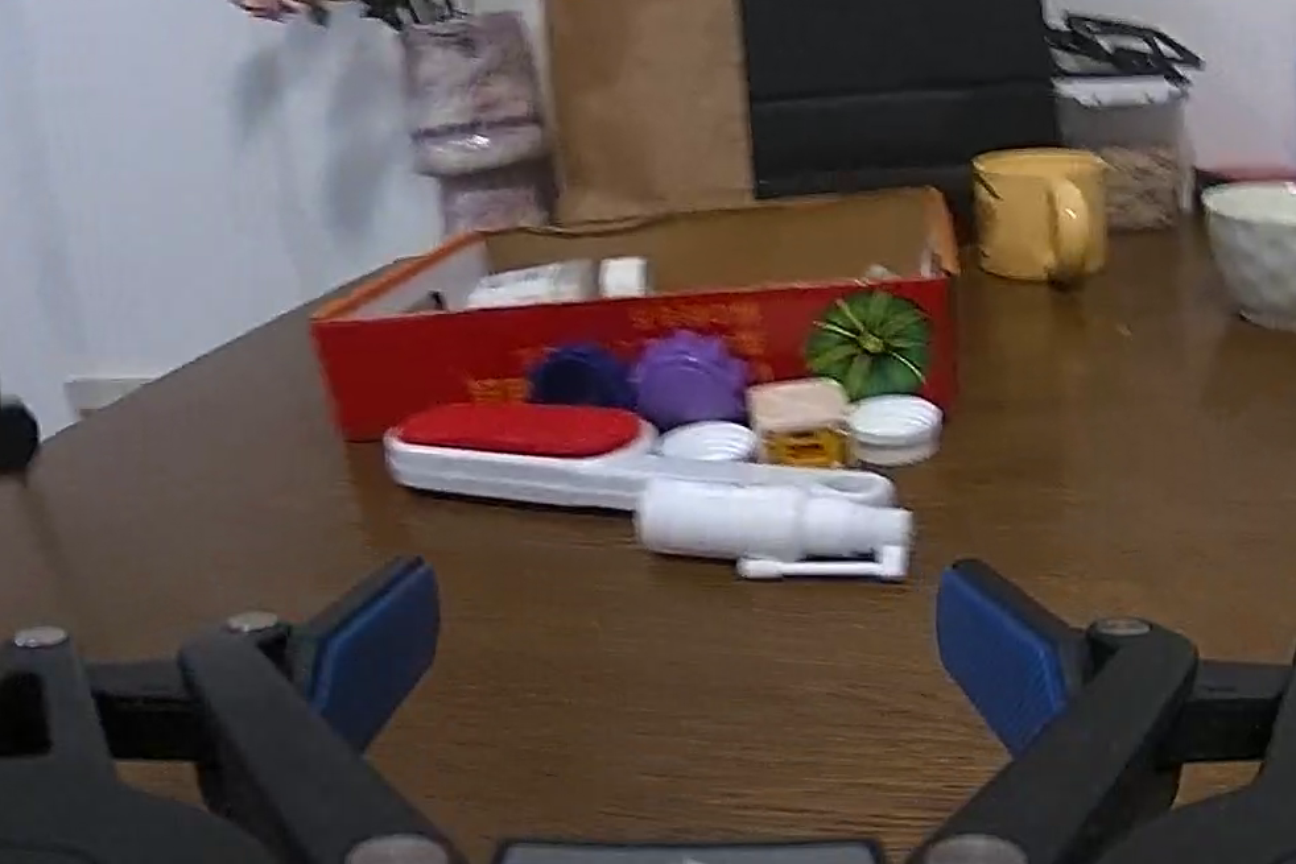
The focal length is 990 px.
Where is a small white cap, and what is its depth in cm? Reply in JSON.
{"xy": [890, 429], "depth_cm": 40.3}
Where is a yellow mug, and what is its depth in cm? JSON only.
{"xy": [1036, 197], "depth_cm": 62.5}
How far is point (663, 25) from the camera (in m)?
0.85
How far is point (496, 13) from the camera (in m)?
0.86
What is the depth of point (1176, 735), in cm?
8.1
